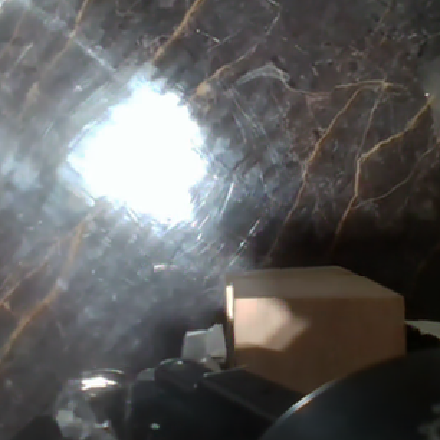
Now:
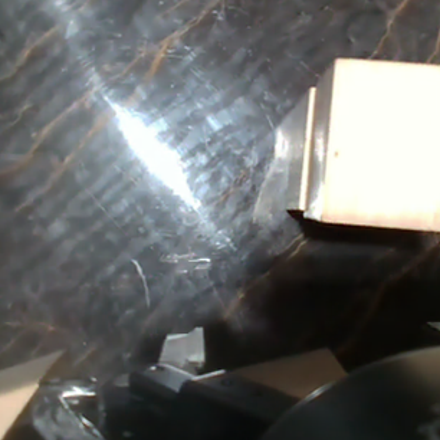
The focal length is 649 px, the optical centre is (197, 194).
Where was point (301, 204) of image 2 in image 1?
hidden
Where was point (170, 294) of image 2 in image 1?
out of view
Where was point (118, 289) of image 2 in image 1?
out of view
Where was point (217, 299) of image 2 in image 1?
out of view
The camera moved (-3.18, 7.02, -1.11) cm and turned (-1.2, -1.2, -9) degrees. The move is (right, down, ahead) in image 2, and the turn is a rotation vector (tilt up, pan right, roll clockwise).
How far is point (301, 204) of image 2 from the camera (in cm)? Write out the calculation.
In image 1: hidden, so can't triangulate
Estimated depth: about 24.6 cm
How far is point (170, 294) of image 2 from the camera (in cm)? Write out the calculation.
In image 1: out of view, so can't triangulate
Estimated depth: about 29.4 cm
